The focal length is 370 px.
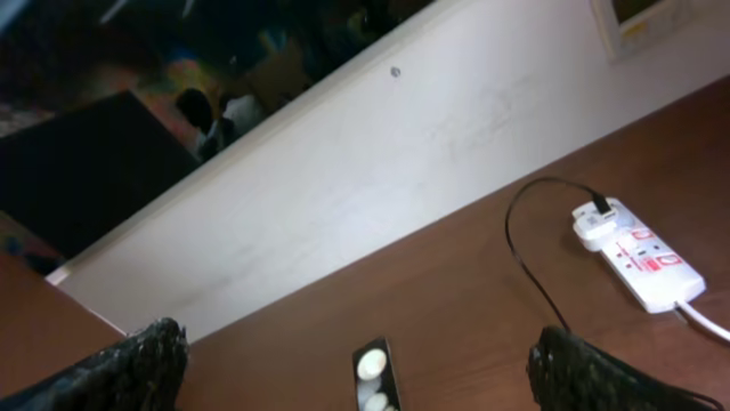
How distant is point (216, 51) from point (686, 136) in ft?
2.861

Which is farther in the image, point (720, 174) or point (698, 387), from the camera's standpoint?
point (720, 174)

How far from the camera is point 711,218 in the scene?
19.02 inches

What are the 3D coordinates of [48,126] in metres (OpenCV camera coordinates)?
(-0.726, -0.182, 0.850)

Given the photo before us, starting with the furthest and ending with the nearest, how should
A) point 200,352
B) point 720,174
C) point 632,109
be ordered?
1. point 200,352
2. point 632,109
3. point 720,174

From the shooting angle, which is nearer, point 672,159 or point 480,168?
point 672,159

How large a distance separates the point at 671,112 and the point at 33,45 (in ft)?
4.177

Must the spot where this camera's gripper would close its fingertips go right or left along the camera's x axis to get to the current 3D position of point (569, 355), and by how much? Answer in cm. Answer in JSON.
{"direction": "right", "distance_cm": 4.5}

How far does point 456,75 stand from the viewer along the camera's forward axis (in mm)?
702

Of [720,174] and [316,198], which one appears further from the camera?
[316,198]

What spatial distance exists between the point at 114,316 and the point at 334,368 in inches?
30.08

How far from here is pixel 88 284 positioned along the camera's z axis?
3.271 feet

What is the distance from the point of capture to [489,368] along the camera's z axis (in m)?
0.498

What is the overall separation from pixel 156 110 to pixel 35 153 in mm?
353

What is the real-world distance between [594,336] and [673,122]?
0.464 metres

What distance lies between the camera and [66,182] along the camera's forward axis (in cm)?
91.6

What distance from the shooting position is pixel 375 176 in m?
0.808

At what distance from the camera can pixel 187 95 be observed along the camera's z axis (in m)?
0.788

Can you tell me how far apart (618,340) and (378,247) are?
538 mm

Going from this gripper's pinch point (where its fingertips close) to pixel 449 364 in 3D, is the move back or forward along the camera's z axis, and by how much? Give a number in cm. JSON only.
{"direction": "forward", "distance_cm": 44.3}

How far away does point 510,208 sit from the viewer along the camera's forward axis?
735 millimetres

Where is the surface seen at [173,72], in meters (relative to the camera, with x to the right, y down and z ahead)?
(-0.393, -0.276, 0.769)

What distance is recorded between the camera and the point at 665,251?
45.8cm

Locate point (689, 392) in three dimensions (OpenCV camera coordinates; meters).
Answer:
(0.321, 0.184, 0.361)

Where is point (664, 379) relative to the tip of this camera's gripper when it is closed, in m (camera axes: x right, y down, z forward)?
(0.312, 0.145, 0.284)

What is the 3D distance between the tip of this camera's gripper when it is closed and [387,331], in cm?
60.5

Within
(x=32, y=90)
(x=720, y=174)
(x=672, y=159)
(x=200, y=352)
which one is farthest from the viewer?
(x=200, y=352)
